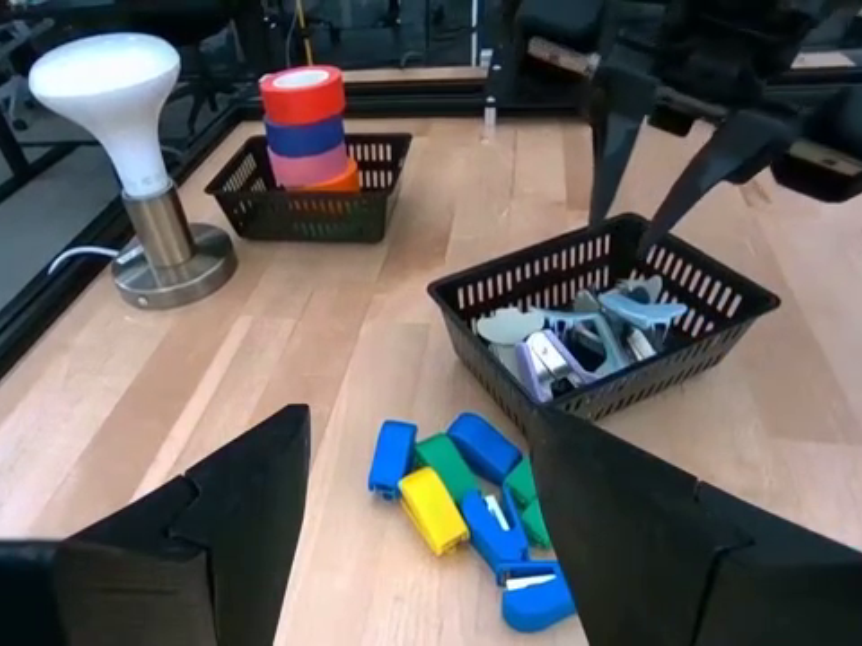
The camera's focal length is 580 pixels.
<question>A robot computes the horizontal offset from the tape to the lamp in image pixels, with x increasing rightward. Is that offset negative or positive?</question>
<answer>Negative</answer>
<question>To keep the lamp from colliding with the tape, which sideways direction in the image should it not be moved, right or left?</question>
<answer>Right</answer>
